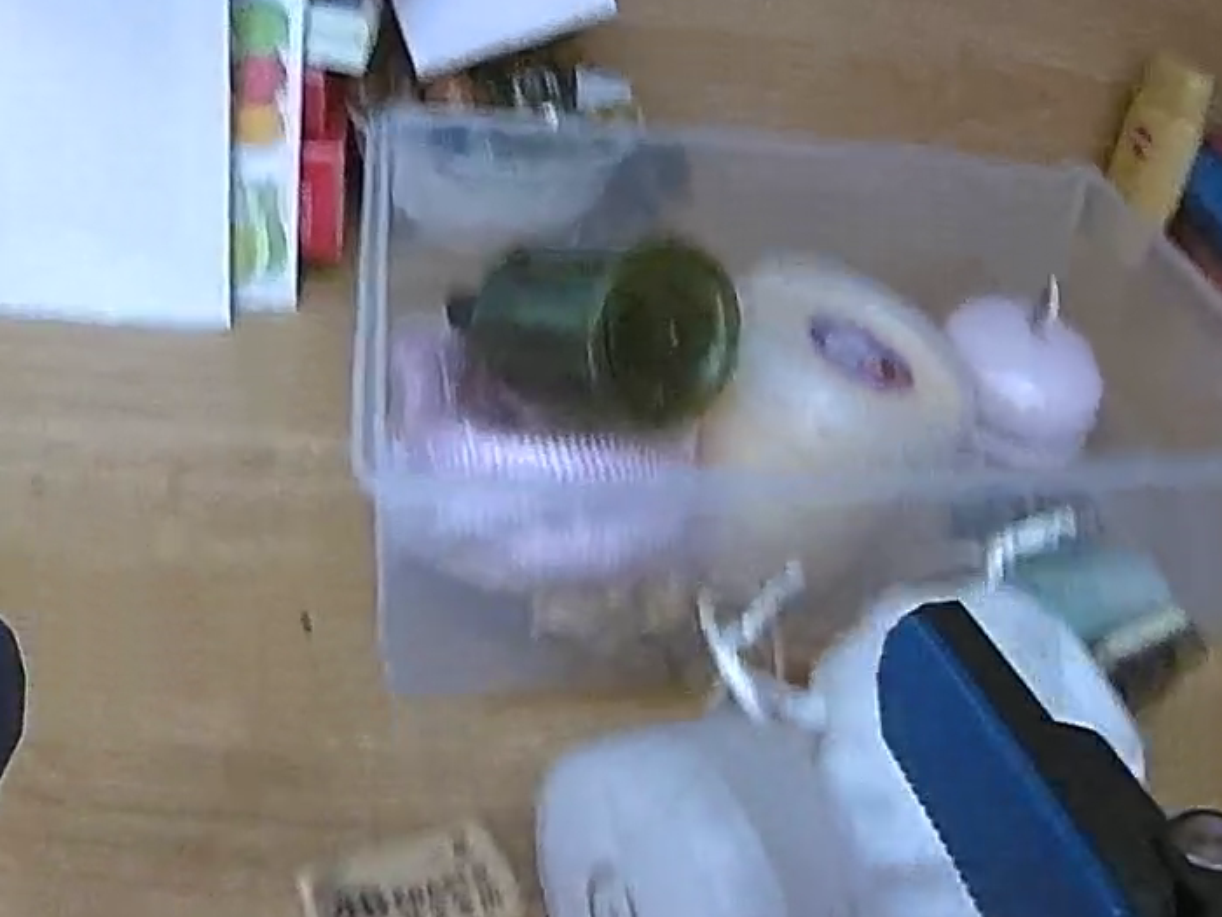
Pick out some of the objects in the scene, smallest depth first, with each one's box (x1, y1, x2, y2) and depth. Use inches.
1. dark green bottle: [449, 238, 740, 430]; 8.5 in
2. white round container: [698, 255, 976, 592]; 8.8 in
3. yellow bottle: [1105, 52, 1213, 229]; 16.5 in

